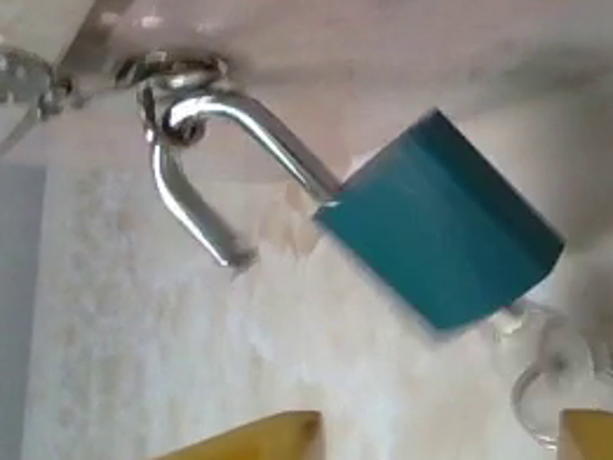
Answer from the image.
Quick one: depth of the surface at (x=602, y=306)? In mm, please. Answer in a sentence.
The estimated depth of the surface at (x=602, y=306) from the camera is 124 millimeters.
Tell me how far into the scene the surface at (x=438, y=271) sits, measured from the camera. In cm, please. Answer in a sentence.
The estimated depth of the surface at (x=438, y=271) from the camera is 11.5 centimeters.
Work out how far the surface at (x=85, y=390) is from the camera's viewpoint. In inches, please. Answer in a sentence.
The depth of the surface at (x=85, y=390) is 18.9 inches.
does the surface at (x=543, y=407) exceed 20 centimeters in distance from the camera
Nope
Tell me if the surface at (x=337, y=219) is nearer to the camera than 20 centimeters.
Yep
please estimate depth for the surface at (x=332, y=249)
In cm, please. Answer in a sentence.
The surface at (x=332, y=249) appears at a camera distance of 21.1 centimeters.
